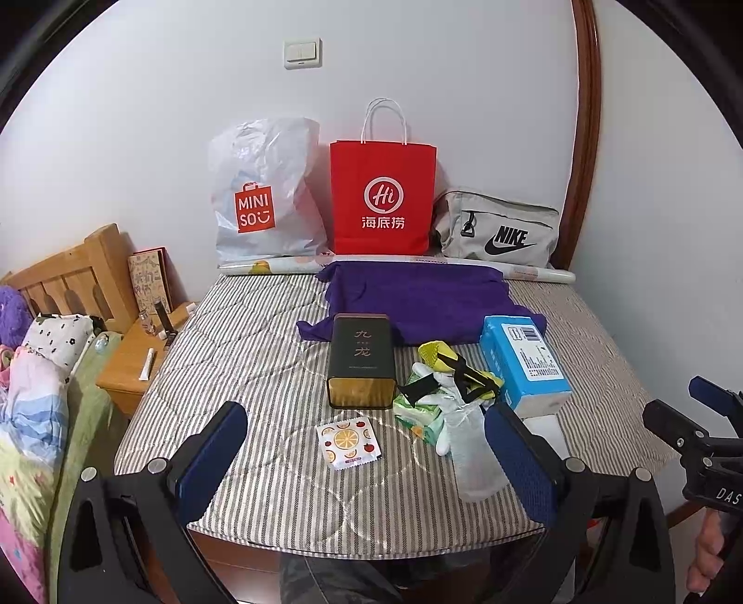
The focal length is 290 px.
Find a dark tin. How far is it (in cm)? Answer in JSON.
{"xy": [361, 360], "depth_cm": 33.2}
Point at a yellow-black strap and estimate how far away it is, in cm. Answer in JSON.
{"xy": [458, 366], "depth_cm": 29.3}
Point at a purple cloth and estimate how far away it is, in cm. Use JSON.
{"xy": [418, 297], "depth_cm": 54.1}
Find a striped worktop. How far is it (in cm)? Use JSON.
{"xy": [260, 352], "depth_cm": 42.4}
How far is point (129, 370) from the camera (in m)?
0.568
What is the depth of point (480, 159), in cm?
62.7
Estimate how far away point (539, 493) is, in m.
0.062
